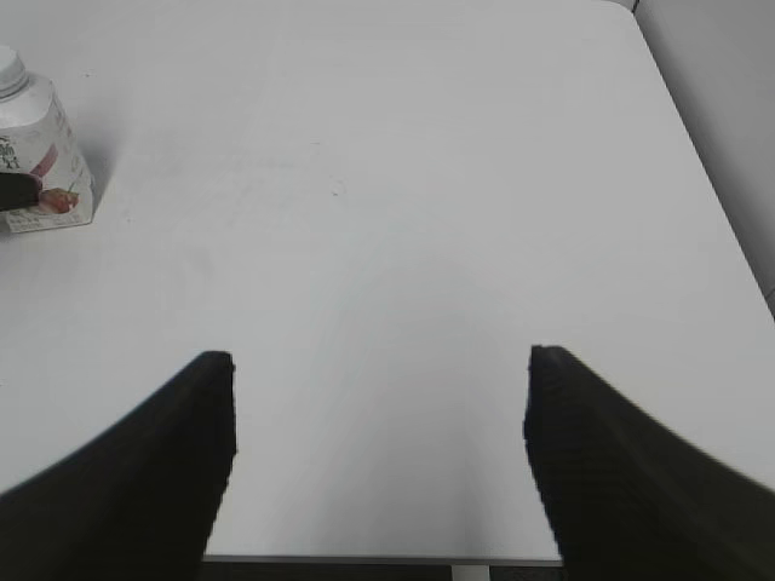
Input: Where's the bottle at (36, 153) relative to the claw, left or right?
Output: left
Input: With 20 centimeters more along my pointing direction, would I still be short of the bottle at (36, 153)? (Y/N)
Output: Y
